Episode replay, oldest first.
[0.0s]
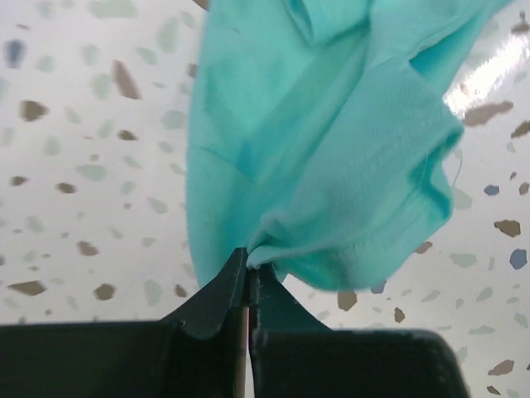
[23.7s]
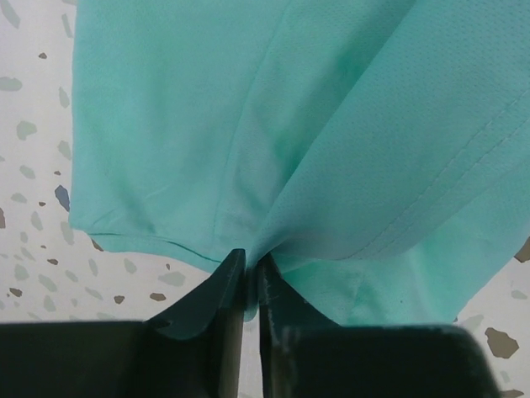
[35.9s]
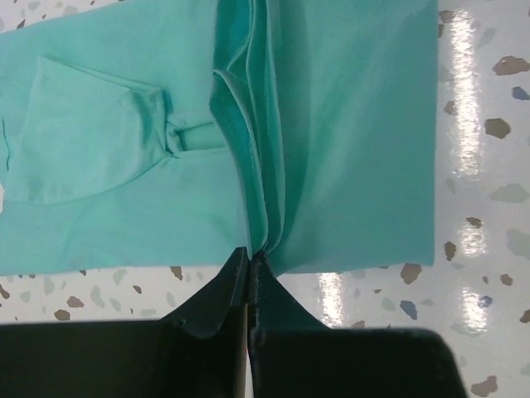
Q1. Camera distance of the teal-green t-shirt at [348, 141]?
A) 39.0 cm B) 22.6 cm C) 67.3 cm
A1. B

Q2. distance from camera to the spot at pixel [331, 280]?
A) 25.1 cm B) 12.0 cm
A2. A

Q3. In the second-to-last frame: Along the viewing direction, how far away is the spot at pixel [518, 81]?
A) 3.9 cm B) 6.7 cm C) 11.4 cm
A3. C

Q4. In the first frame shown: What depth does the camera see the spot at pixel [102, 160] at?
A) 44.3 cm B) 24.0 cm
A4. B

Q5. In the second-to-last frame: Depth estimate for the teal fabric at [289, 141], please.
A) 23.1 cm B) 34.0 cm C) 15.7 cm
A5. C

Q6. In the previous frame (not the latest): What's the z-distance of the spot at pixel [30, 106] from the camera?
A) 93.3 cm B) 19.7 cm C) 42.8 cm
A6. B

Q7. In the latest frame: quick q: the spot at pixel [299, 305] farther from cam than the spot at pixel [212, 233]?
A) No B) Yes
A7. A

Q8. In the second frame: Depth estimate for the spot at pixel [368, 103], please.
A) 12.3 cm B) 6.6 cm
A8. A

